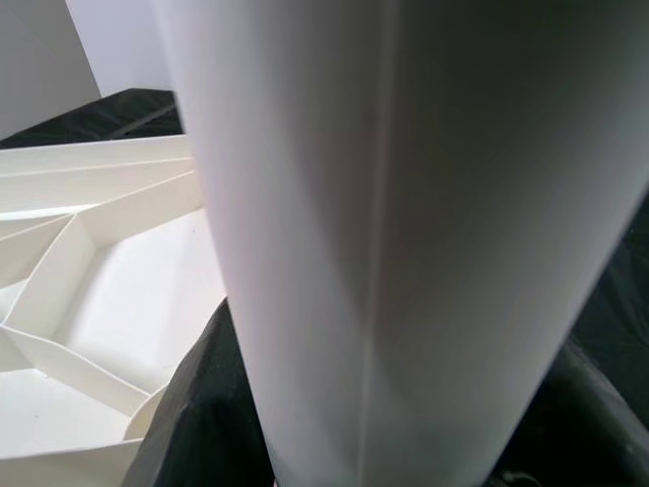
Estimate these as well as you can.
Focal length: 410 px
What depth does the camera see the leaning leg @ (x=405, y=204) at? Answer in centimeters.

4.6 cm

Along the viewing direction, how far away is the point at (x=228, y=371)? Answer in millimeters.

62 mm

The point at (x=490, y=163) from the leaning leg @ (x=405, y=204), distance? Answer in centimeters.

1.0 cm

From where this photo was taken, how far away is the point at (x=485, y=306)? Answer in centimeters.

5.4 cm

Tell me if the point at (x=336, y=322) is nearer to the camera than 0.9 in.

No

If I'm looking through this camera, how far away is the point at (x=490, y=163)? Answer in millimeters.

44 mm

